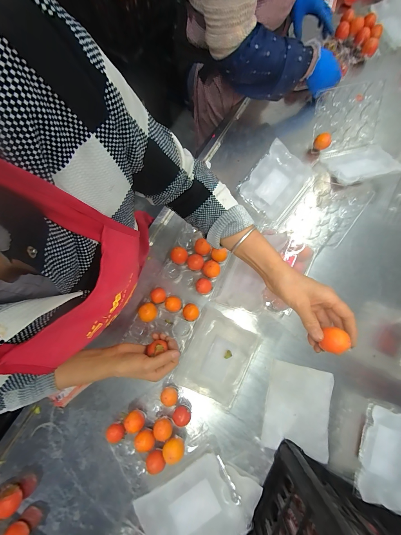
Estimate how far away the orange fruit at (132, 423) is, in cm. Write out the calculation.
Endpoints: (134, 409), (134, 434)
Physical span ≈ 5.6 cm
Span in the image = 434 - 409 = 25 px
Focal length ≈ 220 px
Distance from the camera = focal length * physical span / span in the image = 220 * 5.6 / 25 = 49.3 cm
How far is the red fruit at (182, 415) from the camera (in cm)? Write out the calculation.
Endpoints: (181, 405), (181, 427)
Physical span ≈ 5.2 cm
Span in the image = 427 - 405 = 22 px
Distance from the camera = focal length * physical span / span in the image = 220 * 5.2 / 22 = 52.0 cm
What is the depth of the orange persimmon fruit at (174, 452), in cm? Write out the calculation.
Endpoints: (173, 436), (173, 464)
Physical span ≈ 6.2 cm
Span in the image = 464 - 436 = 28 px
Distance from the camera = focal length * physical span / span in the image = 220 * 6.2 / 28 = 48.7 cm
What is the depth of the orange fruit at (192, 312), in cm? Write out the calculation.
Endpoints: (190, 303), (190, 321)
Physical span ≈ 4.7 cm
Span in the image = 321 - 303 = 18 px
Distance from the camera = focal length * physical span / span in the image = 220 * 4.7 / 18 = 57.4 cm
